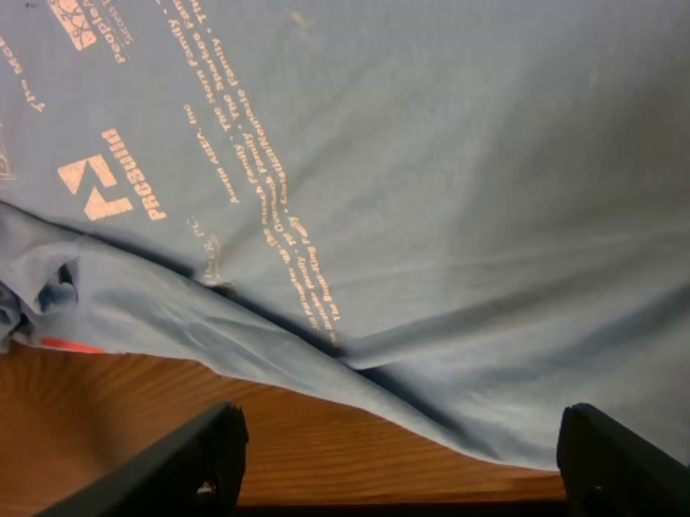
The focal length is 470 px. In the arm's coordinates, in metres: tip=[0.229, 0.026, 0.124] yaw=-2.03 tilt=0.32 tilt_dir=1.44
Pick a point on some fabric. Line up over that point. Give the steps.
Fabric: at (467, 214)
Spot straight below the gripper: (494, 188)
Offset right in the image ≈ -0.011 m
Offset up in the image ≈ -0.014 m
Image right, in the arm's axes = (cos(yaw), sin(yaw)) = (cos(-2.03), sin(-2.03)) = (-0.443, -0.896)
Image up, in the arm's axes = (-sin(yaw), cos(yaw)) = (0.896, -0.443)
Move = offset right × image right + offset up × image up = -0.011 × (-0.443, -0.896) + (-0.014) × (0.896, -0.443) = (-0.008, 0.016) m
Goal = tip + move = (0.229, 0.026) + (-0.008, 0.016) = (0.221, 0.042) m
Distance to move = √((-0.008)² + 0.016²) = 0.018 m
Lined up already (within 0.02 m)? 0.018 < 0.02, so yes
